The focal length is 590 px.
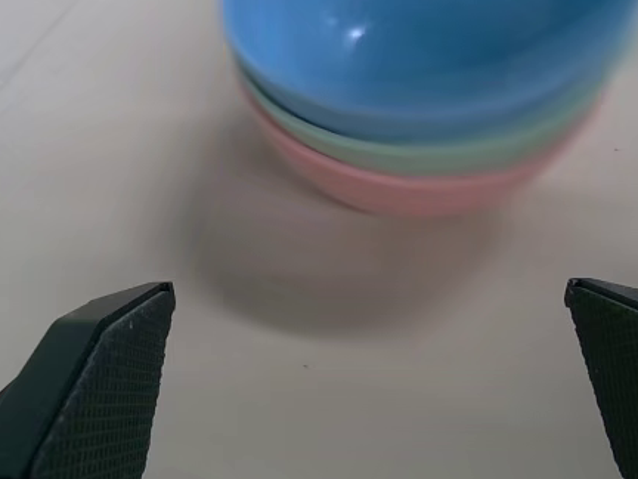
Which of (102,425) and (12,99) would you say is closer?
(102,425)

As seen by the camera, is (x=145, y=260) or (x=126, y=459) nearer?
(x=126, y=459)

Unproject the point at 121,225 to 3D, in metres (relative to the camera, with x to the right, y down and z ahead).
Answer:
(-0.081, -0.006, 0.238)

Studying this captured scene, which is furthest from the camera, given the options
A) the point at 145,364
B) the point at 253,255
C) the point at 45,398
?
the point at 253,255

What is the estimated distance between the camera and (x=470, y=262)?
20.5 centimetres

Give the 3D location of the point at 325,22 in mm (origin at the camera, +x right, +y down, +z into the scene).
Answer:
(3, -89, 240)

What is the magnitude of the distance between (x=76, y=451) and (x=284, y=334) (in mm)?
137

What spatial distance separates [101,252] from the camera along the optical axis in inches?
9.10

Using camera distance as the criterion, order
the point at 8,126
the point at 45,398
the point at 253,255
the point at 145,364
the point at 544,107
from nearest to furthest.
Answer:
the point at 45,398 → the point at 145,364 → the point at 544,107 → the point at 253,255 → the point at 8,126

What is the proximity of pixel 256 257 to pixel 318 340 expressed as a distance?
4.3cm

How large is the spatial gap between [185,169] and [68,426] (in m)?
0.197

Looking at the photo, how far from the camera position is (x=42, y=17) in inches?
13.33

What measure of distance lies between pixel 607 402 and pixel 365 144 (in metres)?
0.108

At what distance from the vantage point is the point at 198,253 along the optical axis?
0.224m

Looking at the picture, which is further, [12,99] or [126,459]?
[12,99]

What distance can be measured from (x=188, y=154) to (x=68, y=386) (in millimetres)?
200

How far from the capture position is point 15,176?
0.263m

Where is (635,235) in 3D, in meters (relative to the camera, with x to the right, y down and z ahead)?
(0.114, -0.001, 0.208)

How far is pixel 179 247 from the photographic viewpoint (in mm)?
227

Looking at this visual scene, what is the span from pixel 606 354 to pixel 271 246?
146mm

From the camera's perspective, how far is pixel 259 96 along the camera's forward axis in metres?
0.194

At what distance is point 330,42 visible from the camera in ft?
0.790

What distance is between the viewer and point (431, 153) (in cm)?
17.3
